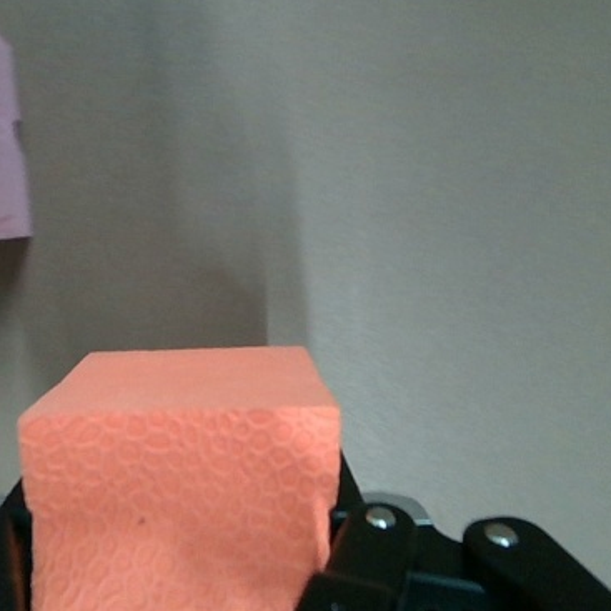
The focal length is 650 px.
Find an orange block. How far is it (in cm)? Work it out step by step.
Pixel: (183, 466)
Edges: (24, 481), (337, 481)
Apparent span = 337 − 24 = 313 px
True span ≈ 5.5 cm
Distance from the camera = focal length × true span ÷ apparent span = 650 × 5.5 ÷ 313 = 11.4 cm
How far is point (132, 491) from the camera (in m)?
0.112
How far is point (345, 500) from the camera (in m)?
0.121
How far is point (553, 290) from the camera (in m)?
0.216
